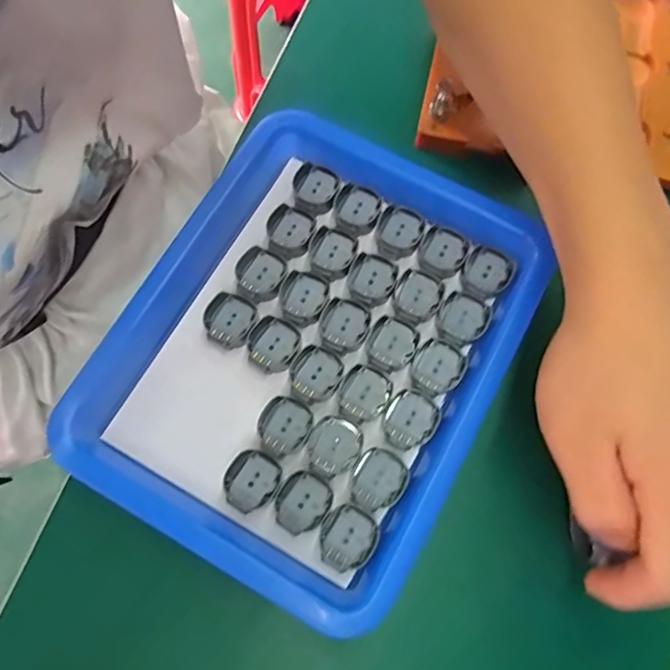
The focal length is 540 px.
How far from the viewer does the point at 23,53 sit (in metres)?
0.235

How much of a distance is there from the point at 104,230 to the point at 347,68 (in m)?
0.204

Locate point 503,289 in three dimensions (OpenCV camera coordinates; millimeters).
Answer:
(89, -24, 286)

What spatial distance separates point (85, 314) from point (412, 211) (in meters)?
0.229

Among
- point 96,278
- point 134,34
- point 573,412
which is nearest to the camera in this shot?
point 573,412

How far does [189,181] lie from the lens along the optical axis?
398mm

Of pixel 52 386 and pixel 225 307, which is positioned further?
pixel 52 386

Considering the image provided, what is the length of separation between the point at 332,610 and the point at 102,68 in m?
0.289

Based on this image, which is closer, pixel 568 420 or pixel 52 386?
pixel 568 420

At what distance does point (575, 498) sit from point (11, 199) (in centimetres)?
29.4

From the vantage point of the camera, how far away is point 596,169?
0.684 feet

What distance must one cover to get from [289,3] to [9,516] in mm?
1184

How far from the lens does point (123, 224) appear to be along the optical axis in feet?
1.227

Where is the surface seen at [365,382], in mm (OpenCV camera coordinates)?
(15, 23, 270)

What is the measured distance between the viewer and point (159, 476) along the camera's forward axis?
0.262 m

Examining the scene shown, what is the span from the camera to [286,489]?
25.5 cm

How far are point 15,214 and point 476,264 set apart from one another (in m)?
0.238

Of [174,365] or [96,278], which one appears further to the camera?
[96,278]

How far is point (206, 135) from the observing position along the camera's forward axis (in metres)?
0.424

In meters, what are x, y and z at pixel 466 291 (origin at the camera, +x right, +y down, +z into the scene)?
(0.068, -0.023, 0.282)

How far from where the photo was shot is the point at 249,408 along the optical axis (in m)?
0.274

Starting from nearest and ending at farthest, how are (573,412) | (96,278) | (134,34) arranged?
(573,412) → (134,34) → (96,278)

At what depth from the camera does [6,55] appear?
0.234 meters
